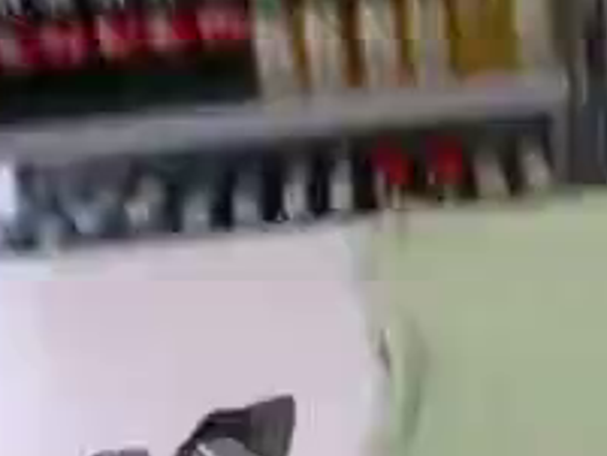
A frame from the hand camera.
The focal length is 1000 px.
- I wonder if the point at <563, 55> is further away from the camera than the point at <31, 333>.
= yes
- Give me the depth of the point at <110, 309>. I need it in metres. Just the number.
= 0.53
- Is the point at <551, 131> less than 0.9 metres out from the lens?
= no
- How far apart, point to point, are the point at <345, 70> and the point at <31, 333>? I need it in metres. Just the number.
= 0.85
